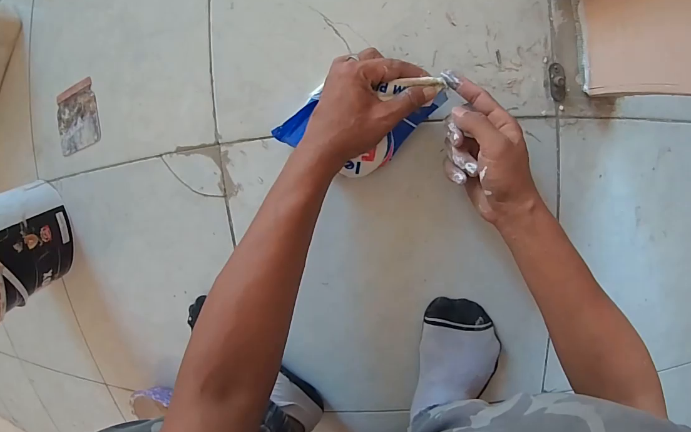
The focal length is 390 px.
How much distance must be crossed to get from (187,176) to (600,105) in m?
0.52

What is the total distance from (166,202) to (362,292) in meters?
0.29

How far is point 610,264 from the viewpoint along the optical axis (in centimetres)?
41.2

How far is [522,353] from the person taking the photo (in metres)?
0.46

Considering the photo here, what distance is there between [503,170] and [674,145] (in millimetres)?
285

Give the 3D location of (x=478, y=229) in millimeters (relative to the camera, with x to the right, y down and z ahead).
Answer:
(152, 16, 425)

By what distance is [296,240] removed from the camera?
0.34m

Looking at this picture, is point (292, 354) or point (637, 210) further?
point (292, 354)

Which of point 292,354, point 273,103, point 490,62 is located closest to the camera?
point 490,62

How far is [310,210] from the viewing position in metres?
0.34

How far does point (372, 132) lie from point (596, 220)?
11.79 inches

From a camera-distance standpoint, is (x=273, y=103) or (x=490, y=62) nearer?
(x=490, y=62)

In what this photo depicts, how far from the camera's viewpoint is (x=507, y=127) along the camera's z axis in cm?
33.5

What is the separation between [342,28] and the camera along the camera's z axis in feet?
1.30

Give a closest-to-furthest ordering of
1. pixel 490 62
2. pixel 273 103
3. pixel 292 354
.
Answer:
pixel 490 62
pixel 273 103
pixel 292 354

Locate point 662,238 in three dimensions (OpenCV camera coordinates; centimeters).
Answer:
(42.1, 3.1, 39.0)

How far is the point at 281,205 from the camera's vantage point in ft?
1.09

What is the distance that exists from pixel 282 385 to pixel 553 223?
1.226ft

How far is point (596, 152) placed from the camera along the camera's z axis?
383 millimetres

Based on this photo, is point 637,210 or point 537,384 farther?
point 537,384

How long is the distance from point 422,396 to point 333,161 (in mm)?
316

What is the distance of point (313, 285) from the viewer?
483 millimetres

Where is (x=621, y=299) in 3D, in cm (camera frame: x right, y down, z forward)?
(37.4, 11.7, 42.2)
